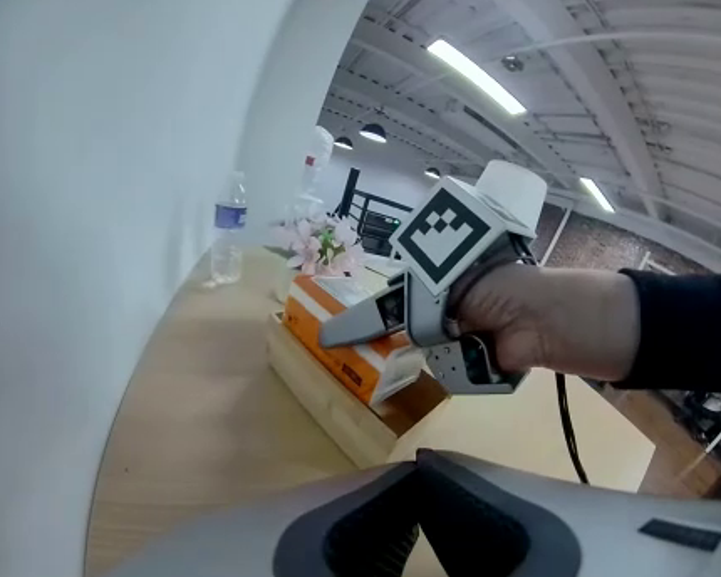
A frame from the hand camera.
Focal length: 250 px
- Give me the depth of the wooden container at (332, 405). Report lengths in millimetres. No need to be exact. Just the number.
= 243
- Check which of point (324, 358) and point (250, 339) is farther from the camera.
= point (250, 339)
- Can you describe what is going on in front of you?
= A hand in a dark sleeve is working a hand-held gripper with a black-and-white marker on it, holding an orange and white box at an open wooden box. They are on a light wooden table beside a pale wall, with pink flowers and a plastic bottle further back. Behind is a large room with a white ceiling and bright strip lights.
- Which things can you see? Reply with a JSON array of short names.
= ["plastic bottle", "pink flowers", "orange and white box", "wooden box", "hand-held gripper", "black-and-white marker", "hand", "table", "ceiling lights"]
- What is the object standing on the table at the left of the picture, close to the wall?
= It is a clear plastic bottle with a purple-blue label.
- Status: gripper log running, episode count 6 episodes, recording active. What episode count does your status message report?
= The status message reports 6 episodes.
